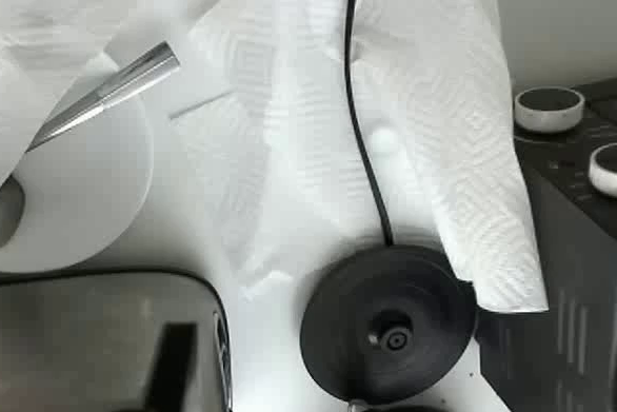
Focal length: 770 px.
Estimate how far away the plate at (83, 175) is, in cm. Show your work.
True span ≈ 8.1 cm
Edges: (32, 152), (91, 257)
Apparent span = √((91 − 32)² + (257 − 152)²) = 120 px
Distance from the camera = focal length × true span / apparent span = 770 × 8.1 / 120 = 52.0 cm
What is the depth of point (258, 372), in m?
0.620
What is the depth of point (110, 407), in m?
0.426
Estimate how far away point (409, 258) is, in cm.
58.8
